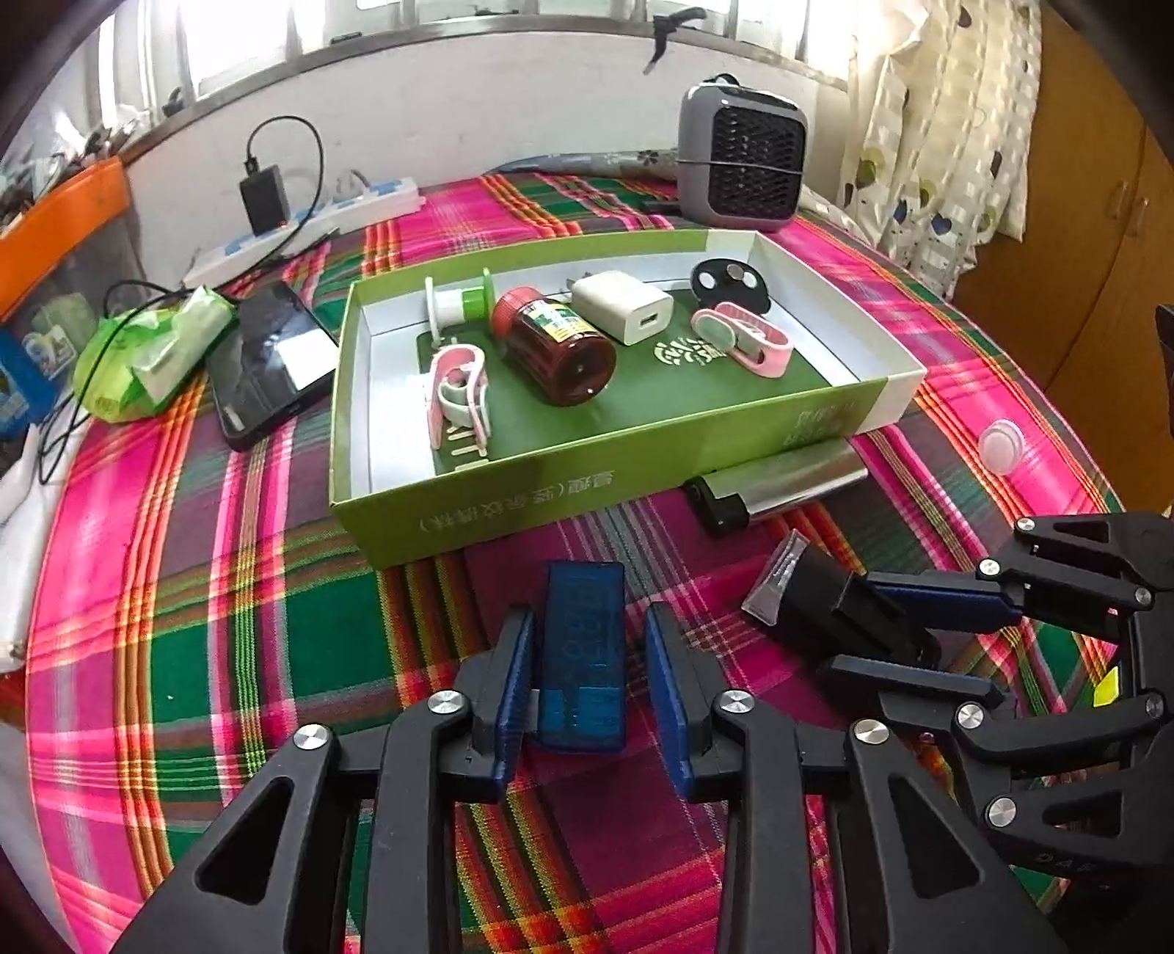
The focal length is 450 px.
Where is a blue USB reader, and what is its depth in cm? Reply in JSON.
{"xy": [580, 704], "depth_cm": 10.2}
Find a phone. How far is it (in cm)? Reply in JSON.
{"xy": [275, 365], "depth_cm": 18.8}
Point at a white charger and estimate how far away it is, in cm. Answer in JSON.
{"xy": [617, 303], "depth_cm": 19.3}
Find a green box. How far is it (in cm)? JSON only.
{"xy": [401, 498], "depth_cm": 11.2}
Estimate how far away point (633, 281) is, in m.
0.21
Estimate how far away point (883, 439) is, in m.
0.18
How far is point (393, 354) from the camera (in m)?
0.20
